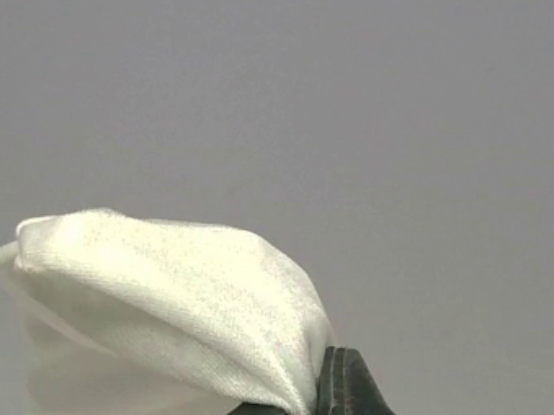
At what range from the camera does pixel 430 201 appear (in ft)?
1.371

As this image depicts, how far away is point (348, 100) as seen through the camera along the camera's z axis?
0.382 meters

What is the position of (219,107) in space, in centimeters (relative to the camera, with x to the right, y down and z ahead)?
(-2.9, -5.2, 38.1)

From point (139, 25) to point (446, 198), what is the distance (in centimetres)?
19.5

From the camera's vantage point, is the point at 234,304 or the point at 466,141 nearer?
the point at 234,304

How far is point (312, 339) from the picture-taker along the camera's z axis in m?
0.134

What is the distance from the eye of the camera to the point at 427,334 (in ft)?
1.552

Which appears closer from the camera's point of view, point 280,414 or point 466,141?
point 280,414

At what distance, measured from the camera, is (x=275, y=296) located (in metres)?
0.135

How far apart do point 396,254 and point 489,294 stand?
0.250ft

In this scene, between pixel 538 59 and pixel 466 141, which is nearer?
pixel 538 59

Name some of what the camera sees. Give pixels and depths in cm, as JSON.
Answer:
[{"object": "soft pale bra", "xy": [160, 304], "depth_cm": 13.1}]

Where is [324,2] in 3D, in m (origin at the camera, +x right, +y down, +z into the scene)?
(0.024, -0.099, 0.355)

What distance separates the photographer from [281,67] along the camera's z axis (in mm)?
371

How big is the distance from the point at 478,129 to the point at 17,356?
319 mm

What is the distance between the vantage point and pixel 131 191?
1.327 ft

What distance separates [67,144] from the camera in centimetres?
38.8

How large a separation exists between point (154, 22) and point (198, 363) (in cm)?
25.9
